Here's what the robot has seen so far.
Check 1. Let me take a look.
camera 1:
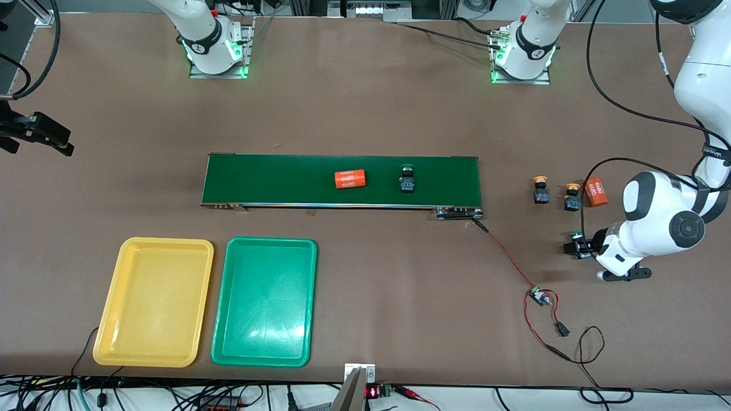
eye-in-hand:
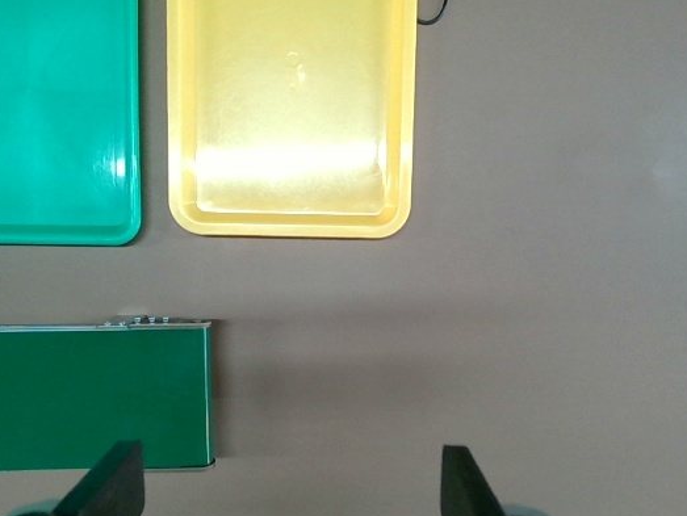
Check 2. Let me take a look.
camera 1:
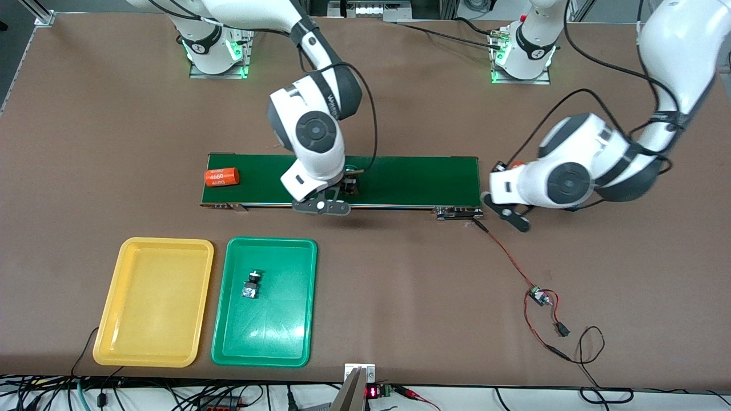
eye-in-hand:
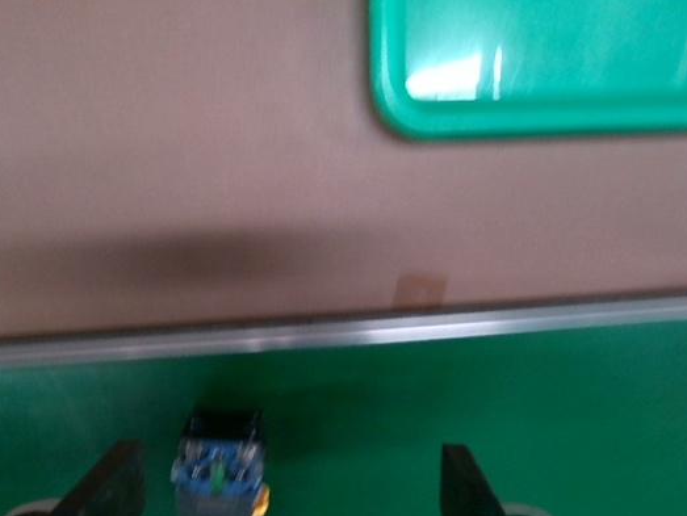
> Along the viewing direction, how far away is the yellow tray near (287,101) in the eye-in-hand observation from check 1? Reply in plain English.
Around 574 mm.
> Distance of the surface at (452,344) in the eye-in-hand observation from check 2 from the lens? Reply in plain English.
The depth is 230 mm.
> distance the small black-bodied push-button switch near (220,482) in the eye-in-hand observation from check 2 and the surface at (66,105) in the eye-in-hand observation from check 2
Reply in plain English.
Just about 205 mm.
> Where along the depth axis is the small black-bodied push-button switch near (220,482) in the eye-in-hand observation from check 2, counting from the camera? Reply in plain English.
216 mm.
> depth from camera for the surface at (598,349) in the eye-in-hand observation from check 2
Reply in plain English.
I'd say 237 mm.
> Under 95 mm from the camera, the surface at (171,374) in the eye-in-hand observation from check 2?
no
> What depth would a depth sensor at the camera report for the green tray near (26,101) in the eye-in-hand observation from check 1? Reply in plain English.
I'd estimate 551 mm.
